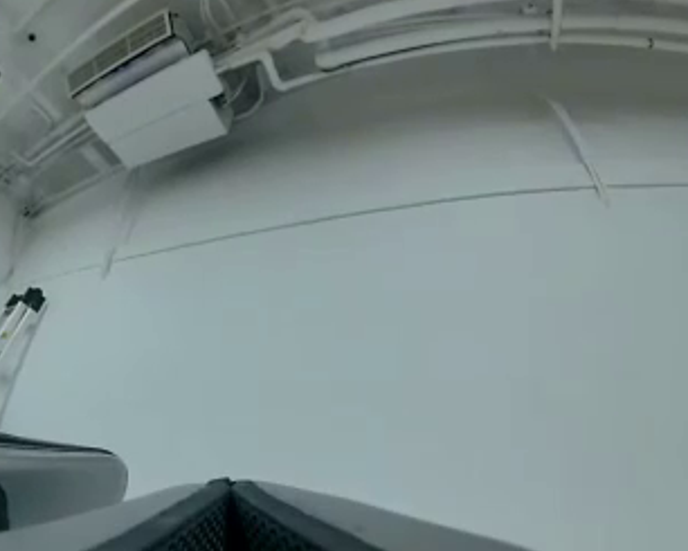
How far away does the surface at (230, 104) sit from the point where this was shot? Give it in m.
Measured from the camera, the surface at (230, 104) is 1.83 meters away.
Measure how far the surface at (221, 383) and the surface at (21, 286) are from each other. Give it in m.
The estimated distance from the surface at (21, 286) to the surface at (221, 383) is 2.18 meters.
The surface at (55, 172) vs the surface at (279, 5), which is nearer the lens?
Comparing how far the surface at (55, 172) and the surface at (279, 5) are from the camera, the nearer is the surface at (279, 5).
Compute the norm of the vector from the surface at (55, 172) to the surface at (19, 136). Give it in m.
The distance separating the surface at (55, 172) and the surface at (19, 136) is roughly 0.43 meters.
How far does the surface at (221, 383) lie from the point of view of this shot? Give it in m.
From the lens, the surface at (221, 383) is about 1.12 meters away.
